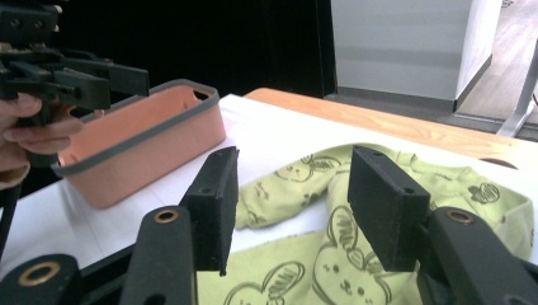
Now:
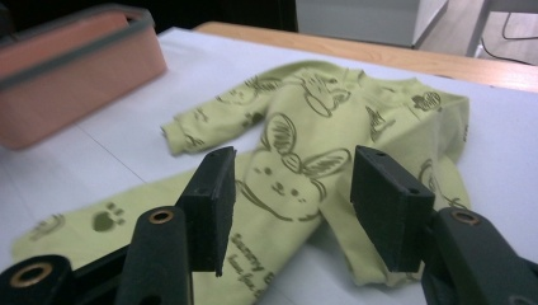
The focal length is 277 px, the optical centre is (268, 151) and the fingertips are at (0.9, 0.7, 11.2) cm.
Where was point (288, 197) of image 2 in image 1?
[355, 297]
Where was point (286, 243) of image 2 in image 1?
out of view
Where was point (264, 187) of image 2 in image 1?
[334, 285]
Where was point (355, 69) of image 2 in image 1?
[408, 153]
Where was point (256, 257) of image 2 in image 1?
out of view
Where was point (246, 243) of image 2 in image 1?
out of view
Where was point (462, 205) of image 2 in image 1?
out of view
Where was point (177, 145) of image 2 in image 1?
[241, 220]
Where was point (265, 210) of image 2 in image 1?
out of view
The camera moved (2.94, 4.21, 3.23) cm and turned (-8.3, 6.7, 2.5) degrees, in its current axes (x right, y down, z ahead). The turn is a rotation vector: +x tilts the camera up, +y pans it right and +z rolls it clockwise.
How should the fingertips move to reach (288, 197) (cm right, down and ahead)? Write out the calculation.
Same point in image 1: (355, 297)
Lens distortion: small
With the camera's turn undone = (355, 297) rotated by (8.3, -6.7, -2.5) degrees = (321, 243)
Disparity in y = 243 - 197 = 46 px
Pixels from centre = 243 - 151 = 92 px
Depth = (focal length * move down - pixels from centre * move ahead) / disparity = (277 * 4.21 - 92 * 3.23) / 46 = (1166.17 - 297.16) / 46 = 869.01 / 46 = 18.9 cm
Right of the camera = (x - centre x) * depth / focal length = (288 - 268) * 18.9 / 277 = 1.4 cm
Down from the camera = (y - centre y) * depth / focal length = (197 - 151) * 18.9 / 277 = 3.1 cm
Offset = (right, down, depth) - fingertips = (1.4, 3.1, 18.9) - (0.9, 0.7, 11.2) = (0.5, 2.4, 7.7) cm
Is that point where the fingertips would close? no
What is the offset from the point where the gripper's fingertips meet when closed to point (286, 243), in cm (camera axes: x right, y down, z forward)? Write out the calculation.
Same point in image 1: out of view, so can't triangulate
Estimated depth: about 16.7 cm
Right of the camera = (x - centre x) * depth / focal length = (286 - 268) * 16.7 / 277 = 1.1 cm
Down from the camera = (y - centre y) * depth / focal length = (243 - 151) * 16.7 / 277 = 5.5 cm
Offset = (right, down, depth) - fingertips = (1.1, 5.5, 16.7) - (0.9, 0.7, 11.2) = (0.2, 4.8, 5.5) cm
Is that point where the fingertips would close? no
